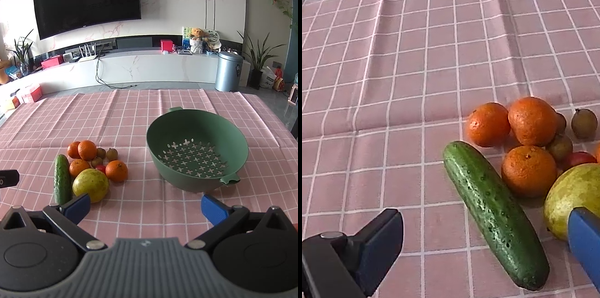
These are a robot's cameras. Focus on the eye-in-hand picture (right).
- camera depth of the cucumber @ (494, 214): 12.1 in.
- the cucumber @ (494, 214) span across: 1.4 in.
